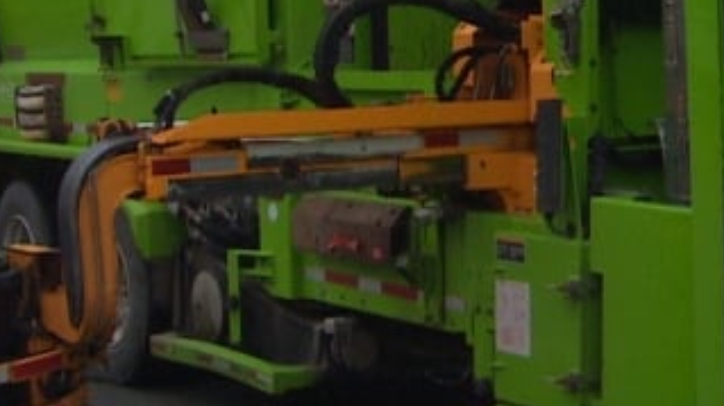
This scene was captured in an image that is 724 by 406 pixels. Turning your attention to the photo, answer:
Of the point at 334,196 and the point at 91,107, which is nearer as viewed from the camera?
the point at 334,196

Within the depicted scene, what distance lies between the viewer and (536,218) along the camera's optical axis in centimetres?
630

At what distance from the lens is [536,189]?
6287 millimetres

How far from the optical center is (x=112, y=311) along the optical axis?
6371mm

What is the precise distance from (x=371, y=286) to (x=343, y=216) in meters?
0.31

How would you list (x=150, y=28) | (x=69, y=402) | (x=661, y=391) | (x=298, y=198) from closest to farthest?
(x=661, y=391)
(x=69, y=402)
(x=298, y=198)
(x=150, y=28)

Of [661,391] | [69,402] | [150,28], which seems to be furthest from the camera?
[150,28]

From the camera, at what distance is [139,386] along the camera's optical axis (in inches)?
380

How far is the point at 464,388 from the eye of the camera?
8.54 meters

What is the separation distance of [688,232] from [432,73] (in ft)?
7.02

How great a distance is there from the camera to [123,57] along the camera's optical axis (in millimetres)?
9530

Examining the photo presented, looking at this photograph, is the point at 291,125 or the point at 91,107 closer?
the point at 291,125

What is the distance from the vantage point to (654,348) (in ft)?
18.4

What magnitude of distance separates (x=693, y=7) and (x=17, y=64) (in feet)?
21.3

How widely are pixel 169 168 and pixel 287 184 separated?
1.35ft

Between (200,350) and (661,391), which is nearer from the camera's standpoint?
(661,391)

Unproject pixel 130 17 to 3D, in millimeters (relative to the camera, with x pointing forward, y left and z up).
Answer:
(9442, 1220, 981)

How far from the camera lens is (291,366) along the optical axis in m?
8.00

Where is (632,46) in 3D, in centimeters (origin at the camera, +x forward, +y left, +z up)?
(638, -94, 55)

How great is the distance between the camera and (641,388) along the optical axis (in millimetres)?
5701

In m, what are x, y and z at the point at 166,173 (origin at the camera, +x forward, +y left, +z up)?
(6.01, 0.65, 0.10)

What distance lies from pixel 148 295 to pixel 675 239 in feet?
14.1

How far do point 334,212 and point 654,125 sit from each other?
160cm
